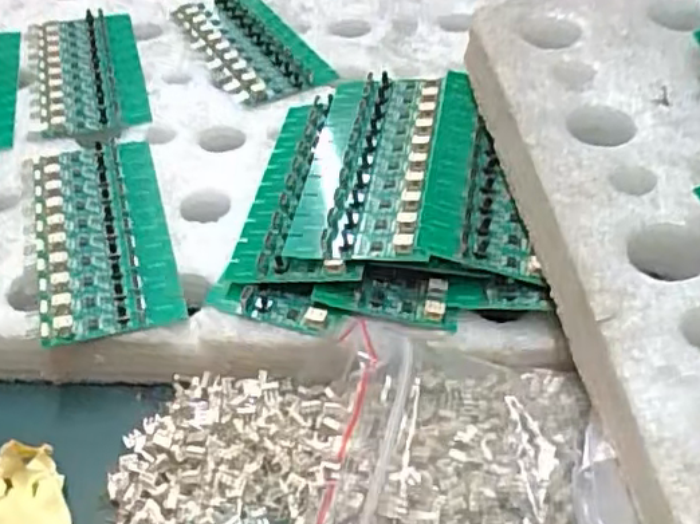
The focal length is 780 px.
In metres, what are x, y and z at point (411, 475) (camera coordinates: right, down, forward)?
(0.023, 0.082, 0.303)

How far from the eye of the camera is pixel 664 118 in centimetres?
33.0

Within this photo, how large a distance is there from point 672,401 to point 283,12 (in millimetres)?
402

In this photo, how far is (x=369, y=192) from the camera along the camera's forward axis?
1.167ft

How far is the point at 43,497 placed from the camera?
29.7 cm

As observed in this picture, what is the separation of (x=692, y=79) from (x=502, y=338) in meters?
0.138

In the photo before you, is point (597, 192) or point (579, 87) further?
point (579, 87)

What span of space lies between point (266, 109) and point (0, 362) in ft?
0.676

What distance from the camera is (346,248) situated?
0.333 metres

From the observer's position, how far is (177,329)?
0.333 metres

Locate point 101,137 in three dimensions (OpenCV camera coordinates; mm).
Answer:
(-137, -69, 424)

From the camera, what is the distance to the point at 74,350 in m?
0.331

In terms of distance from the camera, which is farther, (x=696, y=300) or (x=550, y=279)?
(x=550, y=279)

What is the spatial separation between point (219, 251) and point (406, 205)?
0.092 m

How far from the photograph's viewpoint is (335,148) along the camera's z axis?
0.383 m

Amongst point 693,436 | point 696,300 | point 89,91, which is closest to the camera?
point 693,436

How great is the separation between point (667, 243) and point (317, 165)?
0.163 m

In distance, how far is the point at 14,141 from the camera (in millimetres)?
437

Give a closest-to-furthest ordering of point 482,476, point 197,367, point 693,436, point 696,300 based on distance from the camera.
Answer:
1. point 693,436
2. point 696,300
3. point 482,476
4. point 197,367

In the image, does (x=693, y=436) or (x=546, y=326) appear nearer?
(x=693, y=436)

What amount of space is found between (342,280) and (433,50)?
0.752 feet

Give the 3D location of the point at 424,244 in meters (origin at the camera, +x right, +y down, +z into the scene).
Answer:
(0.030, -0.007, 0.326)

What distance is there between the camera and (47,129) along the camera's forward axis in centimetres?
43.5
